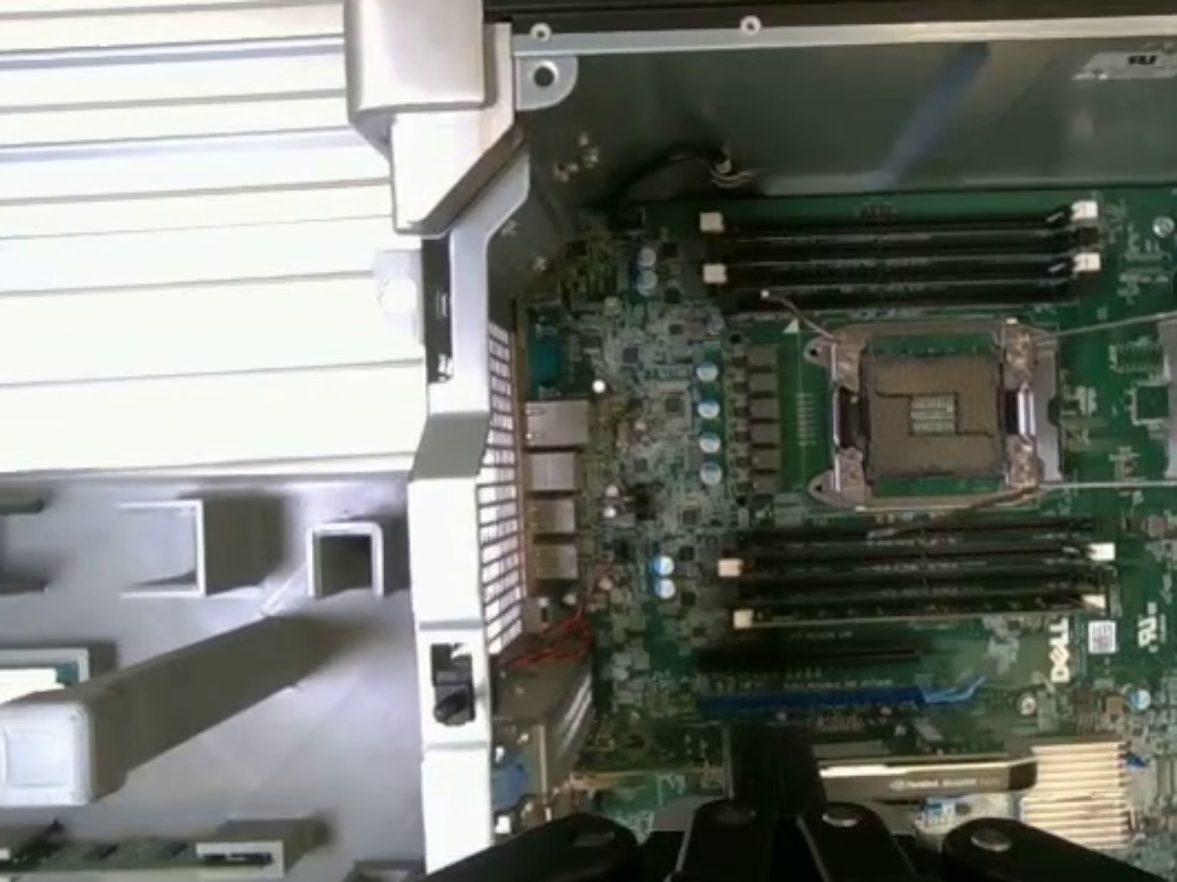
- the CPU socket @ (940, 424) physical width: 9 centimetres
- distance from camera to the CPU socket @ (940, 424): 36 centimetres
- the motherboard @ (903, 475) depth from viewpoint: 36 centimetres
